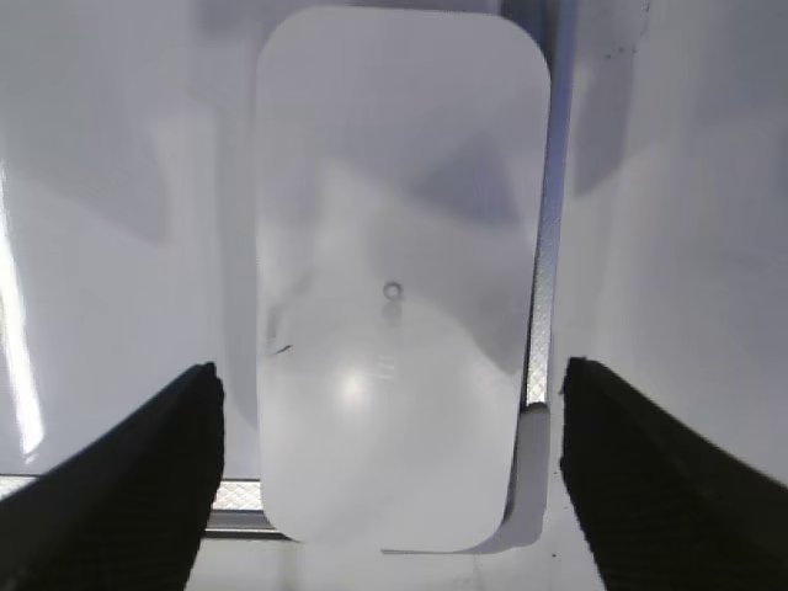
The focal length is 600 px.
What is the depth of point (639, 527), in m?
0.089
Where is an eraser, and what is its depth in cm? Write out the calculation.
Location: (400, 272)
Opposite edges: (259, 274), (531, 283)
Size in pixels = sqrt((531 - 259)**2 + (283 - 274)**2) = 272 px
Actual size ~ 5.9 cm
Depth = focal length * actual size / size in pixels = 600 * 5.9 / 272 = 13.0 cm
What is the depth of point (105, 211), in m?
0.165
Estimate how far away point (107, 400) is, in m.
0.180
